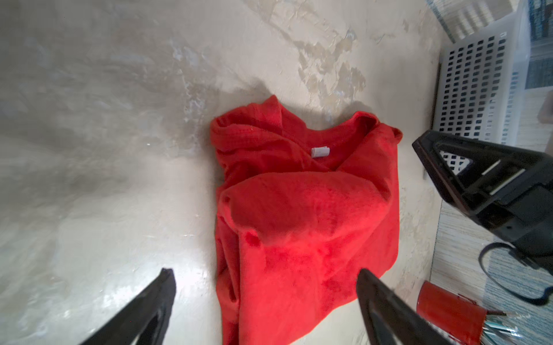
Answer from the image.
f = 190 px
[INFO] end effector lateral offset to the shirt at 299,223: Right by 0.02 meters.
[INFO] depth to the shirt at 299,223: 0.13 meters.
